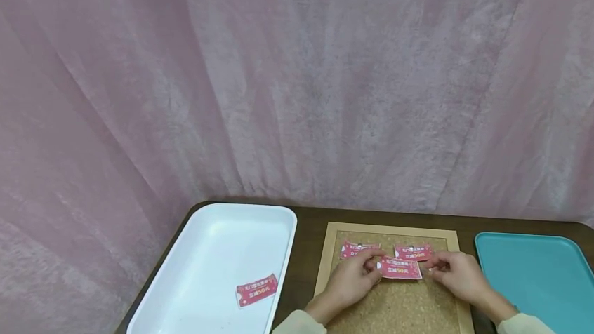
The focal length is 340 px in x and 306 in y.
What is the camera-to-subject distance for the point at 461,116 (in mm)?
577

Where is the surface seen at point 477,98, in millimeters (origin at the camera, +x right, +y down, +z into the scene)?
(308, -130, 545)

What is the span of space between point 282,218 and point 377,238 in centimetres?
24.1

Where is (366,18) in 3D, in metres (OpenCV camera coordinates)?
(0.104, -0.247, 0.493)

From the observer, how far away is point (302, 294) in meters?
0.74

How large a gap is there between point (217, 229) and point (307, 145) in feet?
0.98

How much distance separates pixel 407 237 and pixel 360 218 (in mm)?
136

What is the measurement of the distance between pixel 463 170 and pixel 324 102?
34.7 centimetres

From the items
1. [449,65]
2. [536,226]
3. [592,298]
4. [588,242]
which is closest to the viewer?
[449,65]

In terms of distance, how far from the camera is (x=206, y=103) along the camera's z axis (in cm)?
69.2

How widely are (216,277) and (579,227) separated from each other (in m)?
0.85

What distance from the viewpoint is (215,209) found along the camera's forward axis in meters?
0.85

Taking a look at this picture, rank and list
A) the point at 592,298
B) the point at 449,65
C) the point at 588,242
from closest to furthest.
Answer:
the point at 449,65
the point at 592,298
the point at 588,242

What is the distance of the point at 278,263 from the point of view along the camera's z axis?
78.4 centimetres

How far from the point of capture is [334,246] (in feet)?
2.53

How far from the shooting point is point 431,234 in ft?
2.50

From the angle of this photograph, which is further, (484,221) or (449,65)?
(484,221)

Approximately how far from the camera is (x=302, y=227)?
0.92 meters

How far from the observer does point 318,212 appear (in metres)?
0.94

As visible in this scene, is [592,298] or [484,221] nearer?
[592,298]

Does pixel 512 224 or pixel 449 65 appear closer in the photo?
pixel 449 65

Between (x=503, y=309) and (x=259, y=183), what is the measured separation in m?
0.59

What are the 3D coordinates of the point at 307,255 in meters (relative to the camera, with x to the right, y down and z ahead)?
(0.027, 0.237, 0.826)
